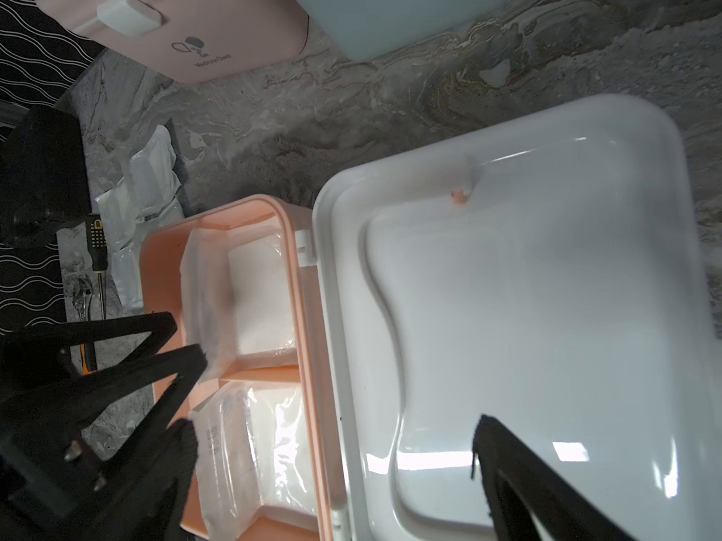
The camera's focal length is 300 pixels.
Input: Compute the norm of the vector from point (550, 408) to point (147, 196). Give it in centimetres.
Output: 51.1 centimetres
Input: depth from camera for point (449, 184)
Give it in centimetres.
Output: 16.7 centimetres
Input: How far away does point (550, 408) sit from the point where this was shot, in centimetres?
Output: 15.9 centimetres
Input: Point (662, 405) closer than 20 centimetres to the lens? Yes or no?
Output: yes
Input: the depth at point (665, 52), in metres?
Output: 0.204 metres
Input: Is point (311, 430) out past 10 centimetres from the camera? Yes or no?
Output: yes
